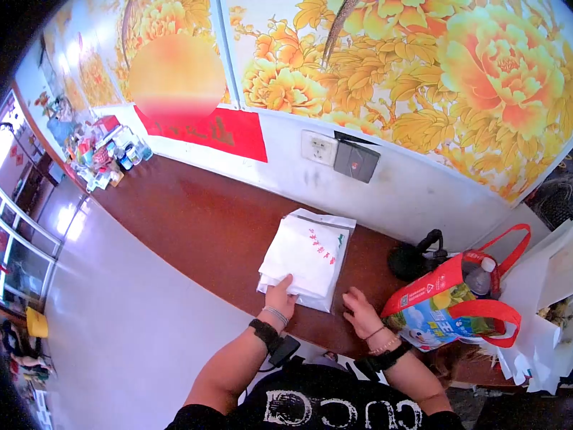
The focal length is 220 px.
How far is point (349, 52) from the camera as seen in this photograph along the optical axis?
0.798ft

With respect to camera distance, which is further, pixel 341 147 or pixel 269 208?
pixel 269 208

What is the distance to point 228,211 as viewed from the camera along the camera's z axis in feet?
2.616

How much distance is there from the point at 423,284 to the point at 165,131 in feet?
3.035

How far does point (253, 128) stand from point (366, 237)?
441mm

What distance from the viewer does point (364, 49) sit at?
0.229 m

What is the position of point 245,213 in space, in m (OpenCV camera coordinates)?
(-0.149, -0.008, 0.785)

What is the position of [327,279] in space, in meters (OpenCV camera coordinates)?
(0.097, 0.155, 0.509)

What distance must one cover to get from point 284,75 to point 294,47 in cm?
6.0

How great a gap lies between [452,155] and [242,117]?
0.448 metres

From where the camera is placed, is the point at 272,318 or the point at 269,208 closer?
the point at 272,318

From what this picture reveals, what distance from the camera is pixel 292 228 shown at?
23.07 inches

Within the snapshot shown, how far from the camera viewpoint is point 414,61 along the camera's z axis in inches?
8.05

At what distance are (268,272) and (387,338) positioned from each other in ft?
1.018

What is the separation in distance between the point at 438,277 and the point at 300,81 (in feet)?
1.383

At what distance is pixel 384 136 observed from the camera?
342 millimetres

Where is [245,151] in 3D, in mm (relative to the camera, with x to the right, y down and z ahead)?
(-118, -177, 599)

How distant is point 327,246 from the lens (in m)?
0.547

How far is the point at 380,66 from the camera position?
9.44 inches

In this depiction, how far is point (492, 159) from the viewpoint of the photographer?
23.7 cm
